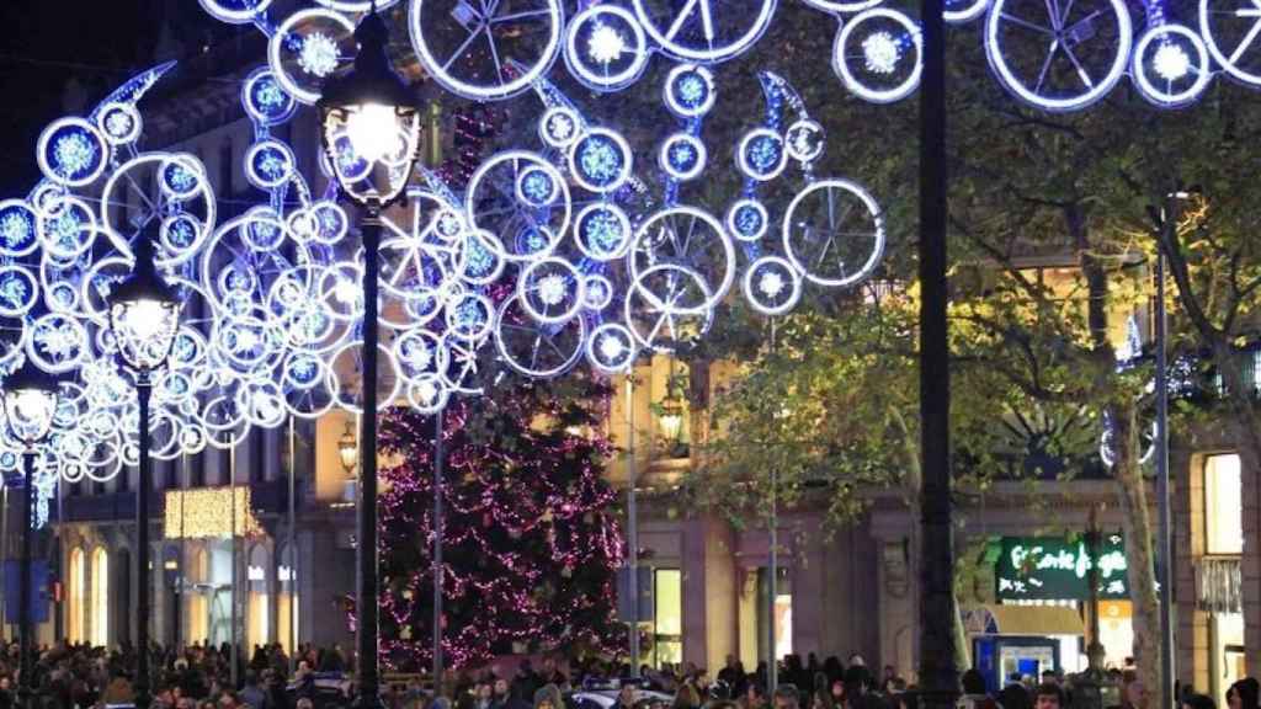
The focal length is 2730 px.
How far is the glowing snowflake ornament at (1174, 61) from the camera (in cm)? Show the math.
Edge pixels: (1170, 41), (1170, 80)
Real size ≈ 28.9 cm
Size in pixels = 80 − 41 = 39 px
Depth = focal length × real size ÷ size in pixels = 2730 × 28.9 ÷ 39 = 2023.0 cm
